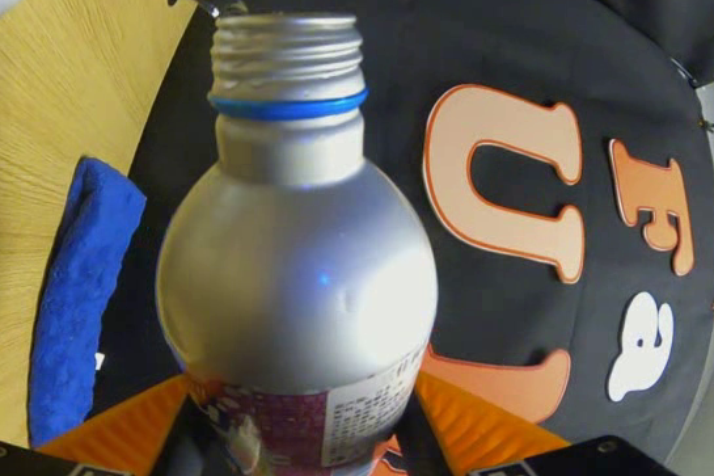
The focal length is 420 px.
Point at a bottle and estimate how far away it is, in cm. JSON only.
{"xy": [296, 283], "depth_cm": 7.3}
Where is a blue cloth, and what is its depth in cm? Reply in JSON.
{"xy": [104, 198], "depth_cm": 34.2}
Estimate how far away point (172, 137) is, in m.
0.502
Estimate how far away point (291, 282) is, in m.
0.073
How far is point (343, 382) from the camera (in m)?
0.077
